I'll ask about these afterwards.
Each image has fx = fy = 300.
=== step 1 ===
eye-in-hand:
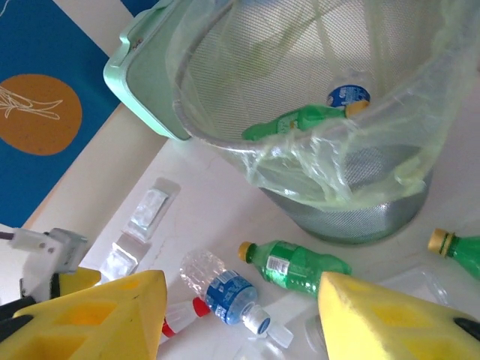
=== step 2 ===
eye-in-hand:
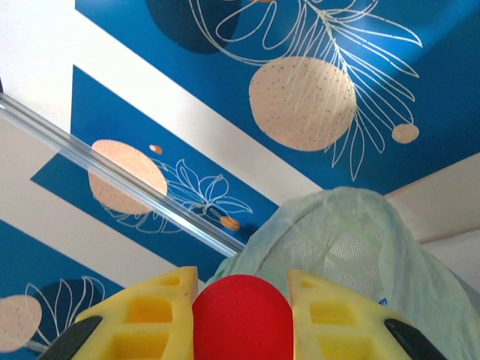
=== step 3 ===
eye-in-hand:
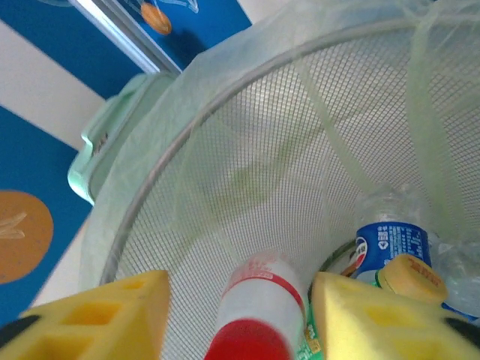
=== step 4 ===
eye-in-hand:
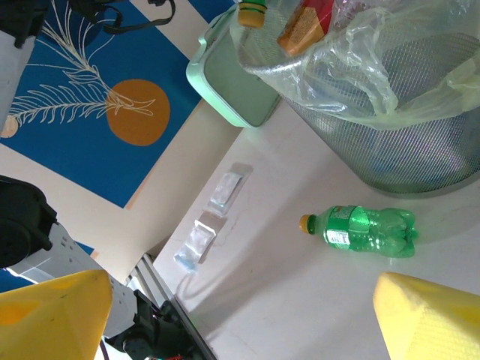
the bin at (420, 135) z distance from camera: 12 inches
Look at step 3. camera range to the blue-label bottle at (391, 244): 9 inches
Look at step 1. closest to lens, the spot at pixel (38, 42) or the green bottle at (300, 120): The green bottle at (300, 120)
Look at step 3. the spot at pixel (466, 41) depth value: 5 inches
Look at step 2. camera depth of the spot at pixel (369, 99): 16 inches
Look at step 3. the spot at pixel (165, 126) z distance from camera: 9 inches
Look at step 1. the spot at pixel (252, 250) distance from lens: 17 inches
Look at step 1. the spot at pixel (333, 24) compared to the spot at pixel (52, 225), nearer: The spot at pixel (333, 24)
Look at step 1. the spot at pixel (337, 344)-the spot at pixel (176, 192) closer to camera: The spot at pixel (337, 344)
